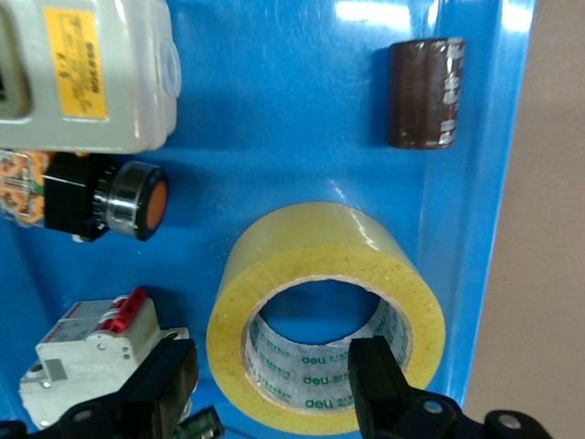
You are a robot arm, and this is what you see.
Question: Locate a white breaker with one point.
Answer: (92,347)

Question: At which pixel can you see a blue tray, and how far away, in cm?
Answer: (274,120), 16.8 cm

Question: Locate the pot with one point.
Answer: This photo doesn't show any pot.

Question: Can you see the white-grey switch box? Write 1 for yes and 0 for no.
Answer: 1

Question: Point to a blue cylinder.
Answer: This photo doesn't show any blue cylinder.

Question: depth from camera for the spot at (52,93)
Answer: About 10.9 cm.

